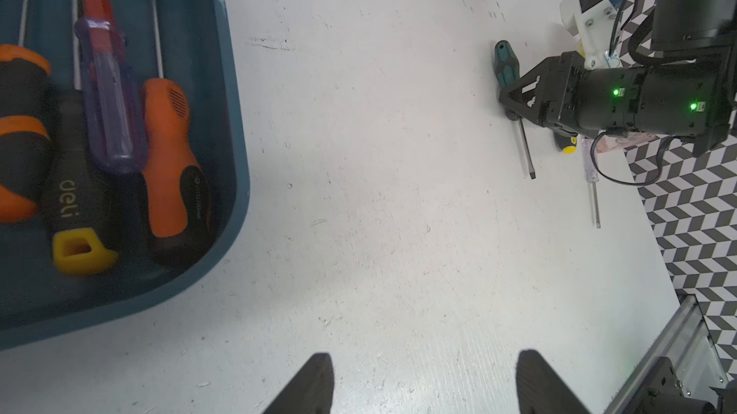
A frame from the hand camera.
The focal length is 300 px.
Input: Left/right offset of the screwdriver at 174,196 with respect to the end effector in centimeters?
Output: 12.2 cm to the left.
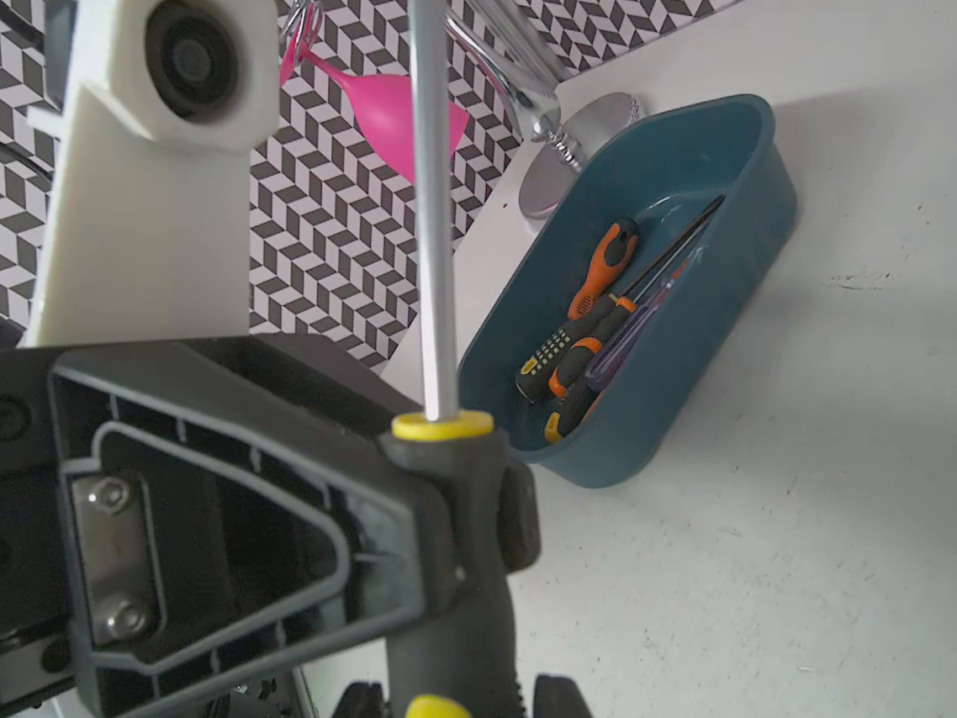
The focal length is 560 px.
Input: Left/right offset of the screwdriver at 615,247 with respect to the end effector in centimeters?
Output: 13.4 cm to the right.
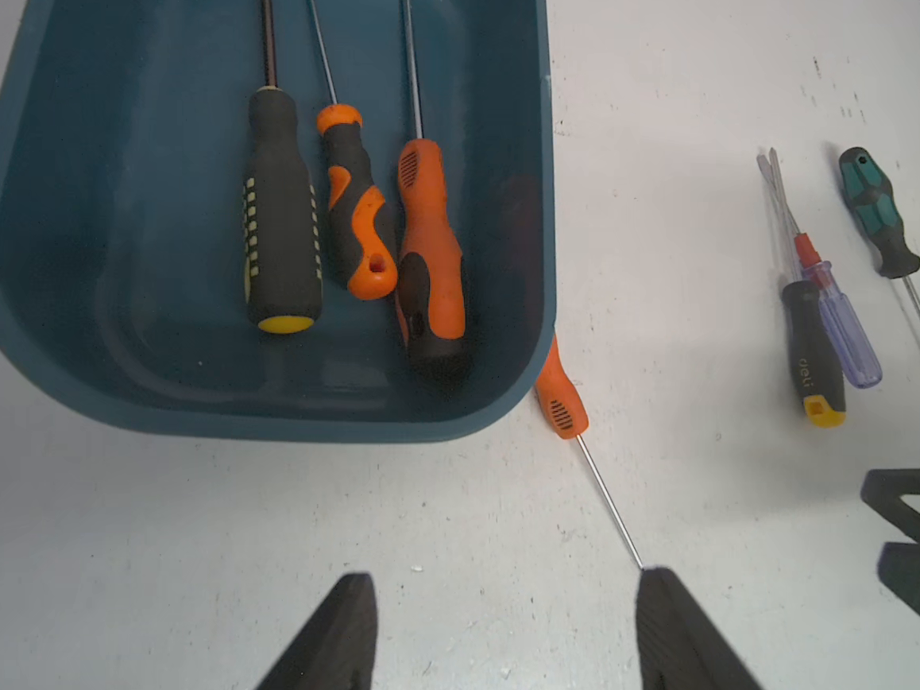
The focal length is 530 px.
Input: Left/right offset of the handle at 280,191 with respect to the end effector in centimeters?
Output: 7.5 cm to the left.
